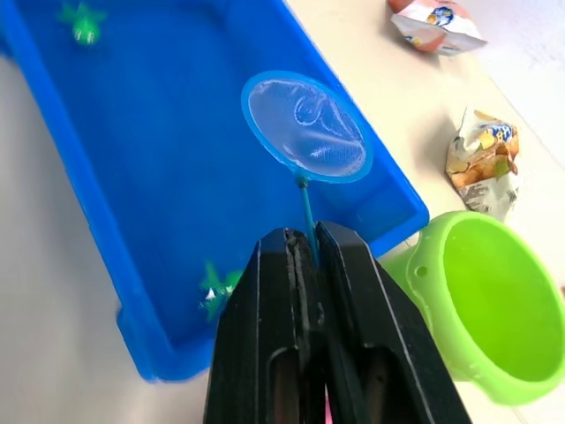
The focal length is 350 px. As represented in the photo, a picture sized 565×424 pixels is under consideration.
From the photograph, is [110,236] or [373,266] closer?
[373,266]

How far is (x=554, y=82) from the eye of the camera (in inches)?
20.76

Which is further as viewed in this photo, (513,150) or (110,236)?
(513,150)

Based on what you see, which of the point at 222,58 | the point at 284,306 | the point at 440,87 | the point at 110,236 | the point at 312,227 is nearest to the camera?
the point at 284,306

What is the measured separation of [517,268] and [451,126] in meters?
0.260

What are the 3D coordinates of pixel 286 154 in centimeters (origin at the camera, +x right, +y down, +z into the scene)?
(0.2, -2.7, 17.1)

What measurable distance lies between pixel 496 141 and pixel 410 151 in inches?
3.30

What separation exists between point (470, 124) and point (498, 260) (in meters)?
0.178

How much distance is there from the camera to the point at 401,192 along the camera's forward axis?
0.230 meters

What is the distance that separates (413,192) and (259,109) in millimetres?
118

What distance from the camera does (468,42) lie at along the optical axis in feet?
1.514

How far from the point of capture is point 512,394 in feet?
0.597

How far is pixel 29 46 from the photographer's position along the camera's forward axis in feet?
0.539

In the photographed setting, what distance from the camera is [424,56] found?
1.634ft

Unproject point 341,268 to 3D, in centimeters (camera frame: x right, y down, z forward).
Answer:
(1.1, 1.2, 6.7)

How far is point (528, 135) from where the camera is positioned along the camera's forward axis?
0.545 m

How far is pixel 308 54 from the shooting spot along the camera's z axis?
24.7cm
